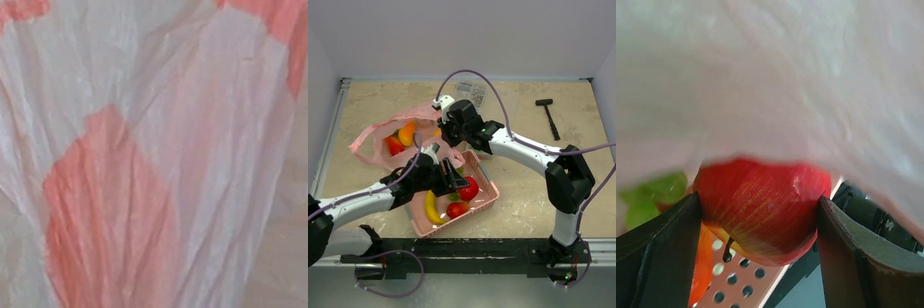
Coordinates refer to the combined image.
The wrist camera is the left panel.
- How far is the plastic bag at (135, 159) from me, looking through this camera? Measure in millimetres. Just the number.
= 79
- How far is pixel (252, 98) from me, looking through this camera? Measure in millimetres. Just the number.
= 82
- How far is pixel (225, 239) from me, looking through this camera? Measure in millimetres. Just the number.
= 77
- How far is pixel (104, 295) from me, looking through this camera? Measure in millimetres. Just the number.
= 75
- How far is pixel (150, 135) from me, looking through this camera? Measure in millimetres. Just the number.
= 80
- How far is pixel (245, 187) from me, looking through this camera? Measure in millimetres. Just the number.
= 79
